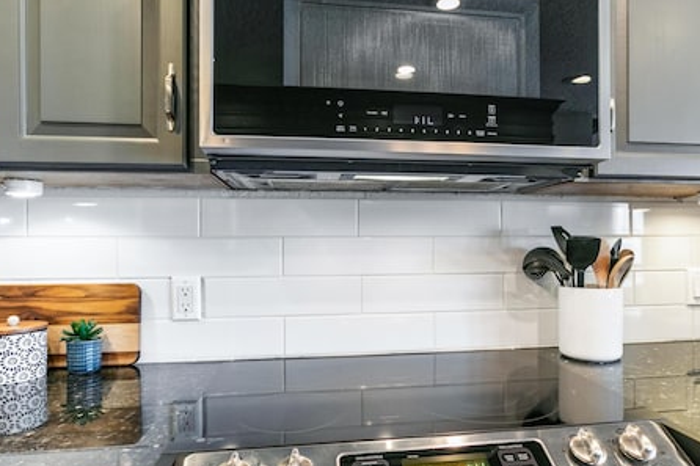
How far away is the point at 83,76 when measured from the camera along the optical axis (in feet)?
3.36

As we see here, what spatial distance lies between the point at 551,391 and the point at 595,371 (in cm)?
22

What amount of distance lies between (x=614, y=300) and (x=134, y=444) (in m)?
1.08

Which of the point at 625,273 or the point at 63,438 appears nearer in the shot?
the point at 63,438

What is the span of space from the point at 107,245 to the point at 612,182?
122cm

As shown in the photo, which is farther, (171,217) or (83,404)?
(171,217)

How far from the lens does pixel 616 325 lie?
4.18 ft

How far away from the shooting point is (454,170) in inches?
41.1

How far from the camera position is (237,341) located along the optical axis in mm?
1381

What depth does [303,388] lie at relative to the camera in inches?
45.4

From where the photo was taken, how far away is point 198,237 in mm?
1371

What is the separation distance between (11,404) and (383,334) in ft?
2.73

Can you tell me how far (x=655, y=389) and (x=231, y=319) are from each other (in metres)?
1.01

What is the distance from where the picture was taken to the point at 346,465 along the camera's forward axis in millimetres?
778

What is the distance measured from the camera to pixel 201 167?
1054 millimetres

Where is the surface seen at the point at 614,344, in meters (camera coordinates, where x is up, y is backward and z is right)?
(-0.28, -1.27, 0.67)

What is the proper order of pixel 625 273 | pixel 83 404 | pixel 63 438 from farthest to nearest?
pixel 625 273 → pixel 83 404 → pixel 63 438

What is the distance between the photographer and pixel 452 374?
1.23 metres

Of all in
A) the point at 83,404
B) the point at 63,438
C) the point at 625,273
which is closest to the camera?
the point at 63,438

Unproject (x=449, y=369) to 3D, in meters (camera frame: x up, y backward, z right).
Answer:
(-0.34, -1.28, 0.25)

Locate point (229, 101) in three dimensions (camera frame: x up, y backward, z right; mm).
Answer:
(226, -927, -204)

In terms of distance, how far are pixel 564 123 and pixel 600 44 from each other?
0.18 m
